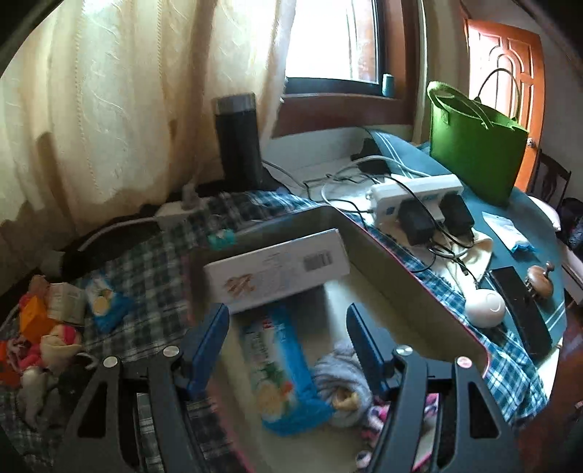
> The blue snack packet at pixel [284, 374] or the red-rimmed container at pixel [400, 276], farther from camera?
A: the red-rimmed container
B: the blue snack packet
A
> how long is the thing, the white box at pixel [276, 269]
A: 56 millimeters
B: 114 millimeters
B
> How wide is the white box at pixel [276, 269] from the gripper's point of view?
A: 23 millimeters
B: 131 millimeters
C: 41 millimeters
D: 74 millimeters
C
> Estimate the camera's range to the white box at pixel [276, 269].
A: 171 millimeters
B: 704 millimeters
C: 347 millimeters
A
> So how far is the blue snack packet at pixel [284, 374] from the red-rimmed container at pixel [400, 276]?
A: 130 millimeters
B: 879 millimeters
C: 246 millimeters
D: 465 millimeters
A
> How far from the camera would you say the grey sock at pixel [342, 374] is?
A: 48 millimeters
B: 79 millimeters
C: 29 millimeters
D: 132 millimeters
D
